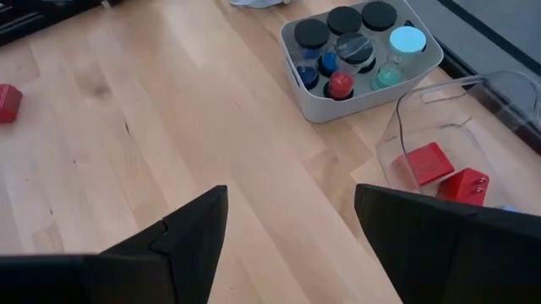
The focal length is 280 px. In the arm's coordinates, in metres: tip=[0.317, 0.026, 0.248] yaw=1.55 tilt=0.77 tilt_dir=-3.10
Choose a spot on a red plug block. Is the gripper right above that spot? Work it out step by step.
Red plug block: pixel (462, 188)
Spot straight below the gripper: (291, 248)
Error right in the picture ≈ 0.200 m
Error up in the picture ≈ 0.060 m
Picture right, in the arm's axes = (cos(yaw), sin(yaw)) = (cos(1.55), sin(1.55)) = (0.021, 1.000)
Picture up, in the arm's axes = (-sin(yaw), cos(yaw)) = (-1.000, 0.021)
Move = error right × picture right + error up × picture up = 0.200 × (0.021, 1.000) + 0.060 × (-1.000, 0.021) = (-0.056, 0.201) m
Goal = tip + move = (0.317, 0.026) + (-0.056, 0.201) = (0.261, 0.227) m
Distance to move = √((-0.056)² + 0.201²) = 0.209 m
Lined up (within 0.02 m)? 0.209 ≥ 0.02, so no
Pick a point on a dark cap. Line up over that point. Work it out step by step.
Dark cap: pixel (378, 13)
Spot straight below the gripper: (291, 248)
Error right in the picture ≈ 0.123 m
Error up in the picture ≈ 0.288 m
Picture right, in the arm's axes = (cos(yaw), sin(yaw)) = (cos(1.55), sin(1.55)) = (0.021, 1.000)
Picture up, in the arm's axes = (-sin(yaw), cos(yaw)) = (-1.000, 0.021)
Move = error right × picture right + error up × picture up = 0.123 × (0.021, 1.000) + 0.288 × (-1.000, 0.021) = (-0.285, 0.129) m
Goal = tip + move = (0.317, 0.026) + (-0.285, 0.129) = (0.032, 0.155) m
Distance to move = √((-0.285)² + 0.129²) = 0.313 m
Already lined up (within 0.02 m)? 0.313 ≥ 0.02, so no
